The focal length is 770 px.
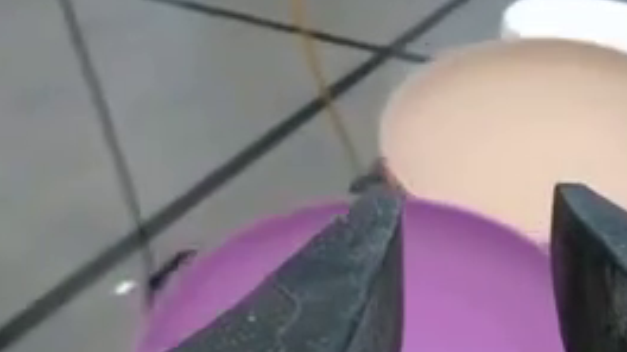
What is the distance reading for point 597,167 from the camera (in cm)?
44.2

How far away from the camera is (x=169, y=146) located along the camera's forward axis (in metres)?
2.479

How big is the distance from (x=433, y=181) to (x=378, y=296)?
1.217 ft

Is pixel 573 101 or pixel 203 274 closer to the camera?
pixel 203 274

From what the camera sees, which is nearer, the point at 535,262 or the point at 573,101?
the point at 535,262

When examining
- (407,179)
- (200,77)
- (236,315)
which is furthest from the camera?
(200,77)

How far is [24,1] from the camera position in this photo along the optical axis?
3.535 meters

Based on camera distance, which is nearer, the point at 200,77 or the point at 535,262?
the point at 535,262

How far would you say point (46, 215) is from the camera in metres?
2.204

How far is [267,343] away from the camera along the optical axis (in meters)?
0.067

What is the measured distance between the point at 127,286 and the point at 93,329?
0.146 meters

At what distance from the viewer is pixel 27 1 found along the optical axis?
3.533m

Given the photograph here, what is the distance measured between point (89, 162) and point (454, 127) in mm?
2089

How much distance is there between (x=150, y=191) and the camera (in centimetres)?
226.7

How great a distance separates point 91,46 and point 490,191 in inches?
113.97

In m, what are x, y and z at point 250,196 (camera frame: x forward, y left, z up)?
(2.215, 0.168, -0.052)

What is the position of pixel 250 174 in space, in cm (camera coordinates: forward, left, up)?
(230.0, 17.5, 0.8)

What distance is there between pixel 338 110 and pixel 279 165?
375 millimetres

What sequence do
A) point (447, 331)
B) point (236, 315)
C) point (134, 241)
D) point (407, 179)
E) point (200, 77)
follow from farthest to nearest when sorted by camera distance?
point (200, 77)
point (134, 241)
point (407, 179)
point (447, 331)
point (236, 315)

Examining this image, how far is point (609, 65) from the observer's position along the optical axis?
19.11 inches

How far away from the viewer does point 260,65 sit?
291.3 cm

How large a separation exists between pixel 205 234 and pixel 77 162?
0.587 metres

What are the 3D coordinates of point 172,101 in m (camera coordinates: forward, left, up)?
(2.720, 0.477, 0.264)
